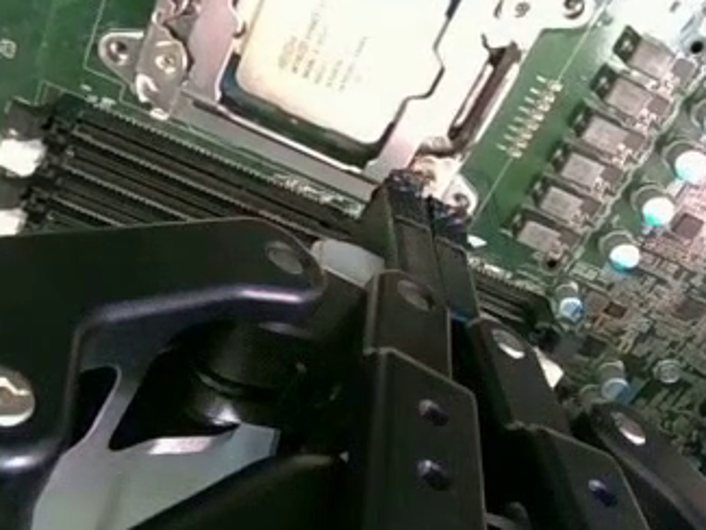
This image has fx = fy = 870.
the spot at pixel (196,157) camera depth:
22 cm.
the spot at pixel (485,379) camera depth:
11 cm.
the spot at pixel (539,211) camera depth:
23 cm.
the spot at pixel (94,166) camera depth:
22 cm.
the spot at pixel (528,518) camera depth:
9 cm.
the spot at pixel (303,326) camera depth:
11 cm.
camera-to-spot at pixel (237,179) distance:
22 cm.
